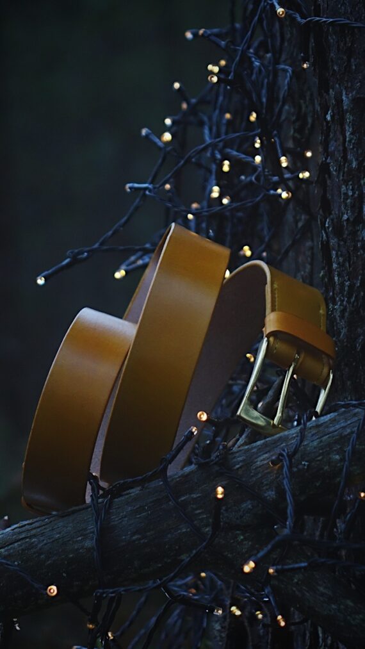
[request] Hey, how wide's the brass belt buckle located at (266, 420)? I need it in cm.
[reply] 4.8 cm
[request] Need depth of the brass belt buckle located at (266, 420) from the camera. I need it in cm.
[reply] 56.8 cm
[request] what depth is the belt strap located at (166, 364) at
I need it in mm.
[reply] 570 mm
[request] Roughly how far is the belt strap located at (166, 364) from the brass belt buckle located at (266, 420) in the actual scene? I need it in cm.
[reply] 6.4 cm
